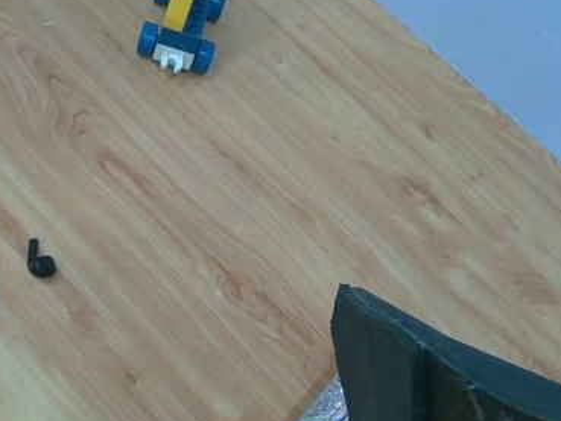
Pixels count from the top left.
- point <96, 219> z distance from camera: 45.8 cm
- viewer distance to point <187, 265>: 46.9 cm
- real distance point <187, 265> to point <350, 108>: 22.2 cm
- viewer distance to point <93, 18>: 54.3 cm
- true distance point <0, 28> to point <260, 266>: 28.7 cm
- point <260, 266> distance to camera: 49.0 cm
